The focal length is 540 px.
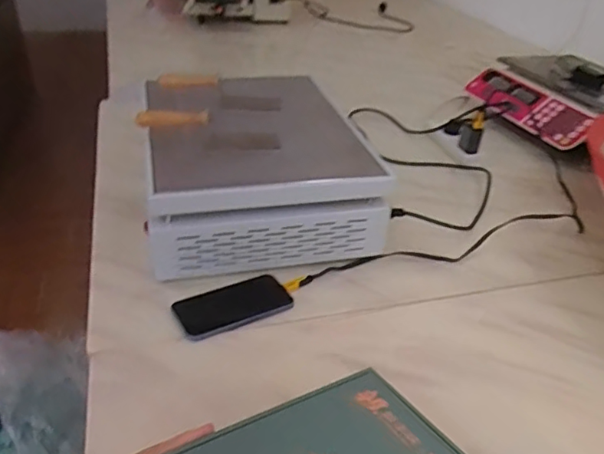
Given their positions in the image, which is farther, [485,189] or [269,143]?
[485,189]

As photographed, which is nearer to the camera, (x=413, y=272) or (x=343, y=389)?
(x=343, y=389)

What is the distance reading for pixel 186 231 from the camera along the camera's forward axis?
2.192 ft

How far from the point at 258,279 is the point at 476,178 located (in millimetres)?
476

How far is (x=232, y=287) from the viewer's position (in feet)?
2.306

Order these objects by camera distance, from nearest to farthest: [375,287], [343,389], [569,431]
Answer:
[343,389], [569,431], [375,287]

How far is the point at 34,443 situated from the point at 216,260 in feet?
1.630

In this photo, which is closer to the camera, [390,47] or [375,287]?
[375,287]

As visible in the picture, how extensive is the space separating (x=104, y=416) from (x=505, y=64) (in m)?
1.158

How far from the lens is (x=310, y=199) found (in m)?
0.692

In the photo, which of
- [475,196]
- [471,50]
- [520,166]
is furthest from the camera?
[471,50]

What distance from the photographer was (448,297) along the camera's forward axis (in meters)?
0.724

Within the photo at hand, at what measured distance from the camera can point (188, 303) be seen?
26.61 inches

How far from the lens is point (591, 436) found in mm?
548

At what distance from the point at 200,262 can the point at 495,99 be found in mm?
813

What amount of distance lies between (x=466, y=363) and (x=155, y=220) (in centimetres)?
40.4

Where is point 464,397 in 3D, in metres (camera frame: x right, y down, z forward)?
(0.175, 0.185, 0.586)

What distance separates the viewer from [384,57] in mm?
1748

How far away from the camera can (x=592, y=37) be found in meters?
1.635

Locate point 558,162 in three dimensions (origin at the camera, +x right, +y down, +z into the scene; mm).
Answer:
(474, -118, 1015)

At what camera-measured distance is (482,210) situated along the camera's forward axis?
89.3 cm

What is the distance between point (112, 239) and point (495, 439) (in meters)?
0.544

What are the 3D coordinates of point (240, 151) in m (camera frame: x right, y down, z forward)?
(-0.087, -0.106, 0.759)
